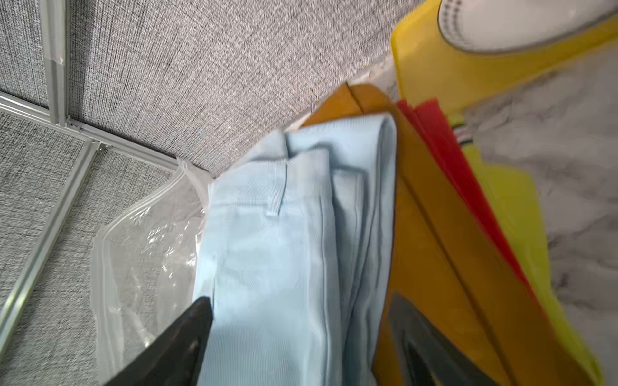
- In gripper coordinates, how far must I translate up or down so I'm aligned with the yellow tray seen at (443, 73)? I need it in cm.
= 8.7 up
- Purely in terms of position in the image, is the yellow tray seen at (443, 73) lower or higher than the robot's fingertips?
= higher
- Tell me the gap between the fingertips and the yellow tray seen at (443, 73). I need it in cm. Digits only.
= 37.2
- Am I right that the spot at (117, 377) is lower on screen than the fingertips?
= yes
